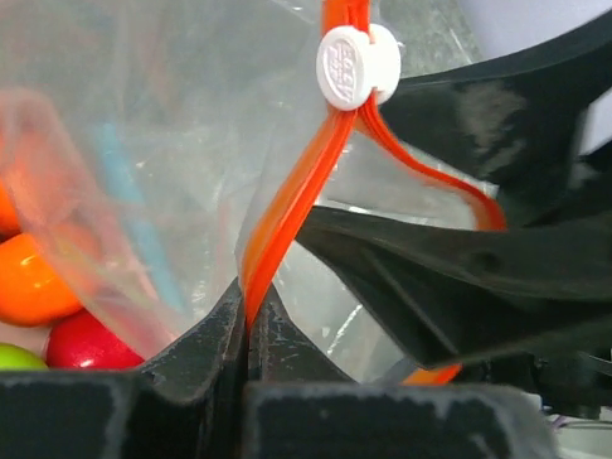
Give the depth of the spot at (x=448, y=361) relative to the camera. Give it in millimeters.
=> 172 millimeters.
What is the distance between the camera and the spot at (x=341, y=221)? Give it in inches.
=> 6.6 inches.
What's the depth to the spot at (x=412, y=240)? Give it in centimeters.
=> 15.2 centimeters.
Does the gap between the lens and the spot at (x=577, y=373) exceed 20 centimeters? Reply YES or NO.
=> YES.
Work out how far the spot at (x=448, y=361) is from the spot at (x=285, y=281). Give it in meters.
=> 0.309 meters.
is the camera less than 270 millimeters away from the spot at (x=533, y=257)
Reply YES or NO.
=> YES.
